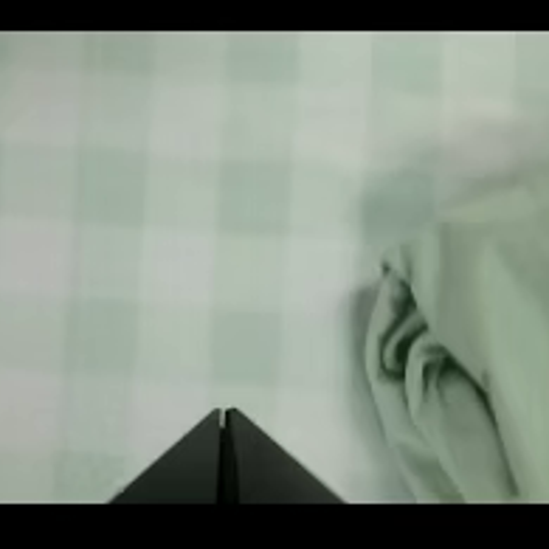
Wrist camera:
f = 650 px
- estimated depth of point x=226, y=223: 36.4 centimetres.
- point x=187, y=229 z-depth: 36.1 centimetres.
- measured depth of point x=451, y=198: 37.6 centimetres.
- sensor-to-point x=60, y=451 distance: 34.1 centimetres.
- 3D distance between point x=60, y=451 and point x=465, y=139: 28.6 centimetres.
